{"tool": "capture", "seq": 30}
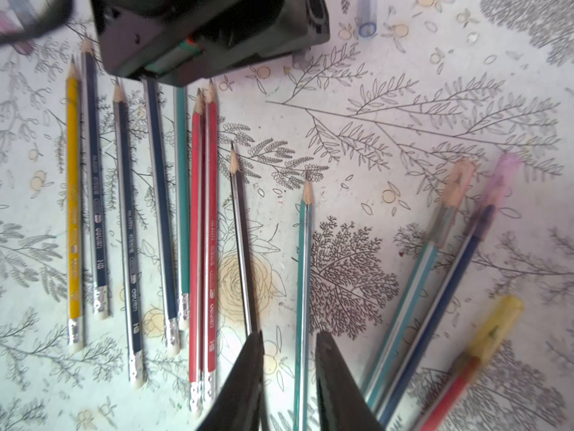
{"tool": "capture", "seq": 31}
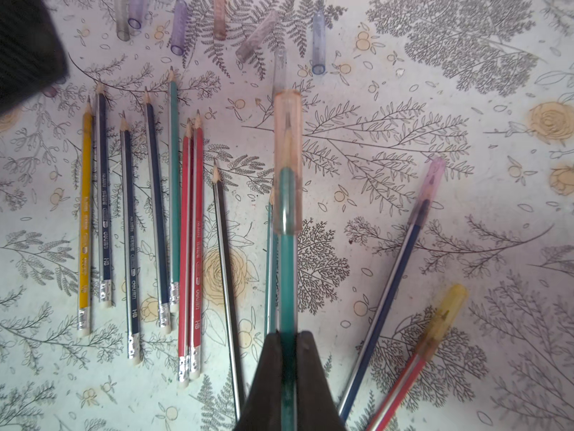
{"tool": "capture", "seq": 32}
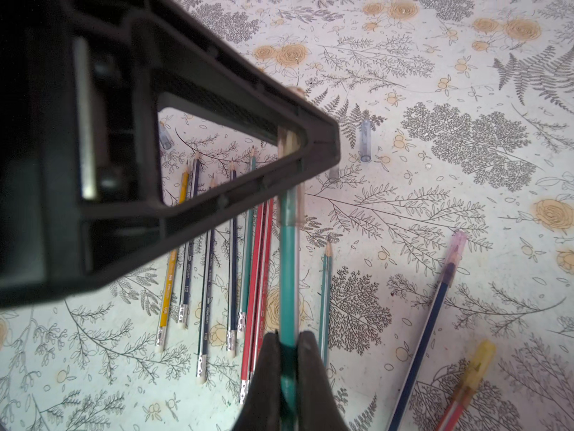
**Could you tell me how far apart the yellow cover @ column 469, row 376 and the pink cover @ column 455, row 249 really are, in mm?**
roughly 88 millimetres

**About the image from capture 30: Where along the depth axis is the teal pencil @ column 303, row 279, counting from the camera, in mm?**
roughly 140 millimetres

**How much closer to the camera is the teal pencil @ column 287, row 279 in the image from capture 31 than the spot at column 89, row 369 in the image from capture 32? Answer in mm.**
120 millimetres

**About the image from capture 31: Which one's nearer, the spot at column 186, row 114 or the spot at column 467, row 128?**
the spot at column 467, row 128

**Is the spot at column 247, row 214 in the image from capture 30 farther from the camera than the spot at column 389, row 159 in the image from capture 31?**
no

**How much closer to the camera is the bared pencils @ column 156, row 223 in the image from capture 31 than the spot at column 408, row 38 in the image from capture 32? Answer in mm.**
139 millimetres

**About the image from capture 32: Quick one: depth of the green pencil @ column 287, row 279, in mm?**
roughly 91 millimetres

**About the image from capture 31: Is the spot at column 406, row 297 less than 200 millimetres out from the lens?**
yes

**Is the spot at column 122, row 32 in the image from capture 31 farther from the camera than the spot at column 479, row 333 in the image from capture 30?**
yes

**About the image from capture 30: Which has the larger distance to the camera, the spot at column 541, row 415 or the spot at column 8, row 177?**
the spot at column 8, row 177

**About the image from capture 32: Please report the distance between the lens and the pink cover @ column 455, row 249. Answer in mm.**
roughly 207 millimetres

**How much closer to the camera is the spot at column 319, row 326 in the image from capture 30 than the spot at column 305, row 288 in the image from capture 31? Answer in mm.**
29 millimetres

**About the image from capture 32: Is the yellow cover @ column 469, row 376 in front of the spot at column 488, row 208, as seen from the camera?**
yes

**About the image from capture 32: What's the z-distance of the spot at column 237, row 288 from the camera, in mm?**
roughly 222 millimetres

